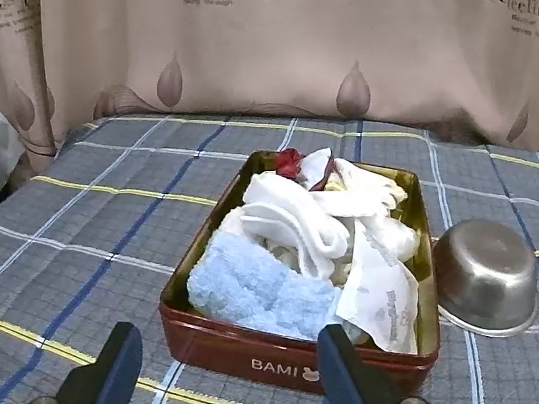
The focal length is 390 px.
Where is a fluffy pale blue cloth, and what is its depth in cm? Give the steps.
Location: (261, 295)
Endpoints: (246, 328), (281, 262)
Apparent span = sqrt((281 - 246)^2 + (328 - 262)^2) = 75 px
Real span ≈ 4.7 cm
Distance from the camera = focal length * real span / apparent span = 390 * 4.7 / 75 = 24.4 cm
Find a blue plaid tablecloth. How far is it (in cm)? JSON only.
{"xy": [43, 295], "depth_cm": 31.1}
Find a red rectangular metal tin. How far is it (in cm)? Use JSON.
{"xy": [296, 356], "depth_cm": 21.7}
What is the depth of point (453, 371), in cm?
23.2
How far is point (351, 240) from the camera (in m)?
0.272
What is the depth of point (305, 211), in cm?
25.9
